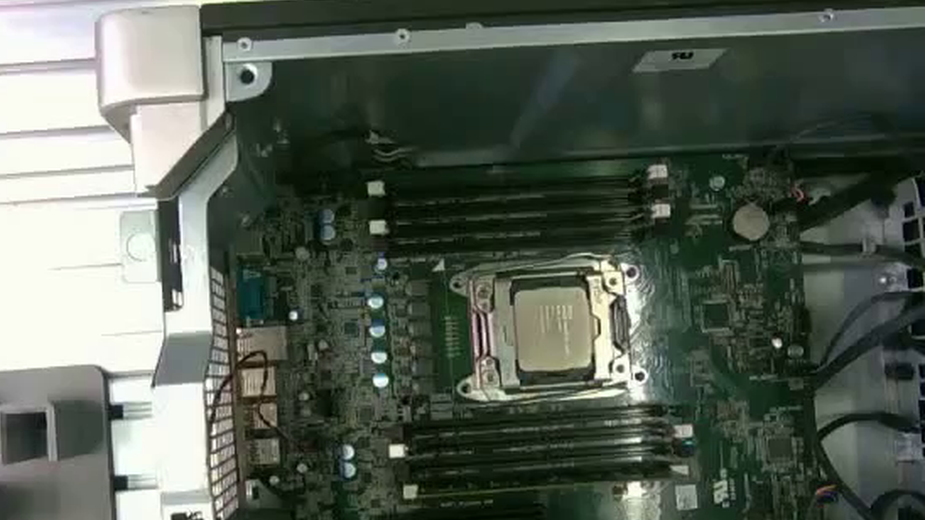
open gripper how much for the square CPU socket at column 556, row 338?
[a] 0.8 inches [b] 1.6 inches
b

